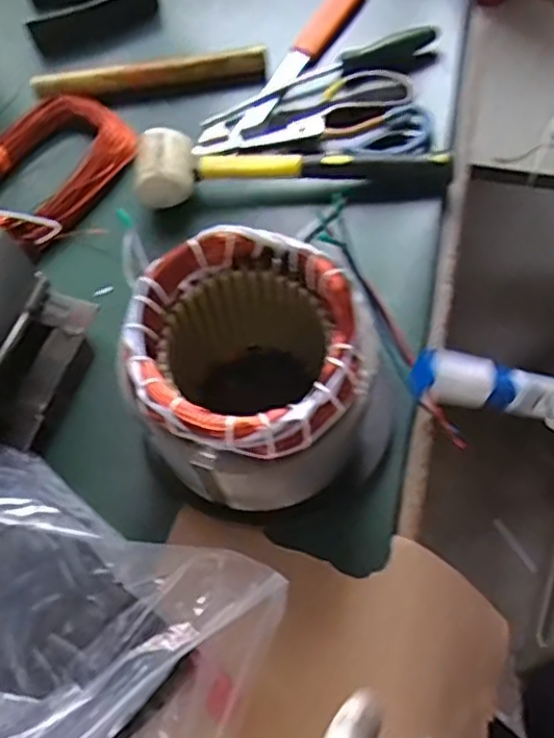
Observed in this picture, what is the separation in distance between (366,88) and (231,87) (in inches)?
5.91

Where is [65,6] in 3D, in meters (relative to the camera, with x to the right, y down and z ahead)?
(-0.236, -0.403, 0.771)

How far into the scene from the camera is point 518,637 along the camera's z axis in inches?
48.74

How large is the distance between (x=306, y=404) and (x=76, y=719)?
8.68 inches

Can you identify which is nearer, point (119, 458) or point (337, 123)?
point (119, 458)

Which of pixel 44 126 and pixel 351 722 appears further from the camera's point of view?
pixel 44 126

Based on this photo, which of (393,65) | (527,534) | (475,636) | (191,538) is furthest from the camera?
(527,534)

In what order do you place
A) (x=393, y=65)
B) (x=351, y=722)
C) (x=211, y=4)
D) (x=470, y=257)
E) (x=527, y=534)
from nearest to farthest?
(x=351, y=722) < (x=393, y=65) < (x=211, y=4) < (x=470, y=257) < (x=527, y=534)

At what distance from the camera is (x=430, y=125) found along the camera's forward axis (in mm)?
672

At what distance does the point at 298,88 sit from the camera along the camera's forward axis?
0.712 metres

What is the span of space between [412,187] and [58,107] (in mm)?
347

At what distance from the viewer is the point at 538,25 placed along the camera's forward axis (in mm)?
1029

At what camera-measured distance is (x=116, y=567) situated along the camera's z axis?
42.3 cm

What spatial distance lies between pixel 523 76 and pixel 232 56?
359 millimetres

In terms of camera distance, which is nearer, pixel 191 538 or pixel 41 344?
pixel 191 538

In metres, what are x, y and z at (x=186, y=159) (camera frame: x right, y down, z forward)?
(-0.082, -0.191, 0.630)

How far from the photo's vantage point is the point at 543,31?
1.038 m

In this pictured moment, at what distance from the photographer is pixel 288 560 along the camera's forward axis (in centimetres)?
50.5

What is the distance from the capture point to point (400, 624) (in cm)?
50.2

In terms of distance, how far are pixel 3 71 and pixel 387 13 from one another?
1.364 feet

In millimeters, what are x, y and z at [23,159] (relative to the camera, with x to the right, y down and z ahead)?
(-252, -208, 686)

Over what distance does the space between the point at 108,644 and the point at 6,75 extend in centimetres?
59.2

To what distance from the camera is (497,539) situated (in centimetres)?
133.6
